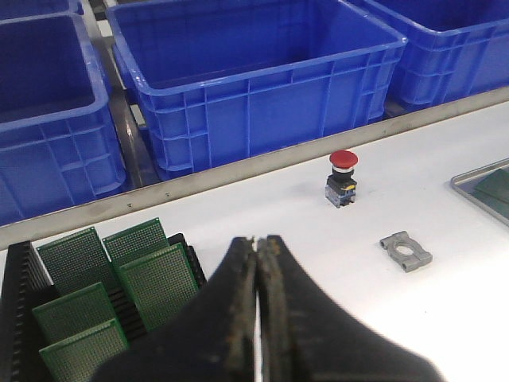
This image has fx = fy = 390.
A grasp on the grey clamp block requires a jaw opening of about 5.2 centimeters.
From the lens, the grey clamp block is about 47.0 centimeters away.
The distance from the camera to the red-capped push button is 52.6 centimeters.
